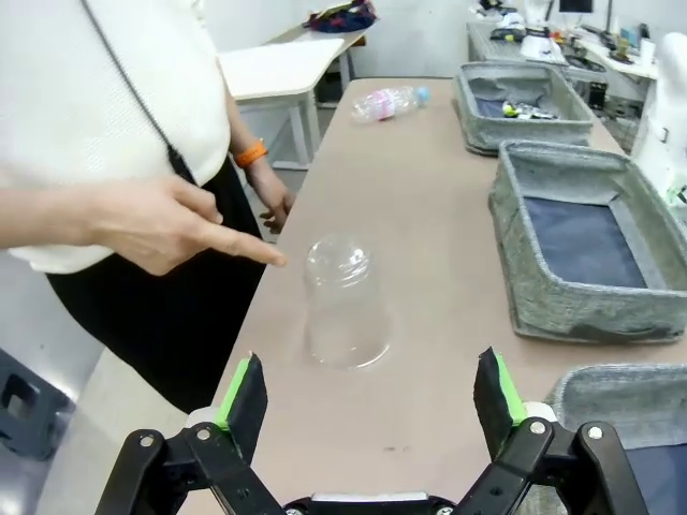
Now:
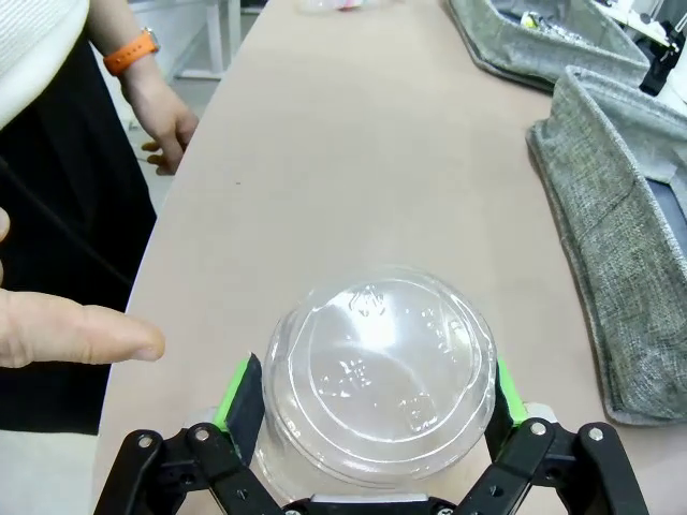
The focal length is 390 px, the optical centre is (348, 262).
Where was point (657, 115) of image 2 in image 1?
[585, 157]
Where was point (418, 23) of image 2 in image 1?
[433, 123]
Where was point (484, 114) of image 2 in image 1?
[463, 181]
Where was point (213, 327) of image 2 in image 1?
[302, 285]
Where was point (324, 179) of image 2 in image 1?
[362, 223]
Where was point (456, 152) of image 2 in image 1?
[439, 205]
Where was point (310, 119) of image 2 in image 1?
[357, 193]
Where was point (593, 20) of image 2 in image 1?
[565, 95]
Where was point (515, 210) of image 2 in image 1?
[470, 232]
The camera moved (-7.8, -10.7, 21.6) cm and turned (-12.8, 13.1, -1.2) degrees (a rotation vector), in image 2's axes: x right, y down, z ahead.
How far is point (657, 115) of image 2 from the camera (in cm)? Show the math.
Same point in image 1: (585, 157)
Lens distortion: too large to triangulate
Depth ≈ 28.5 cm
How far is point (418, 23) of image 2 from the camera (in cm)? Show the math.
Same point in image 1: (433, 123)
Lens distortion: too large to triangulate
Depth ≈ 44.1 cm
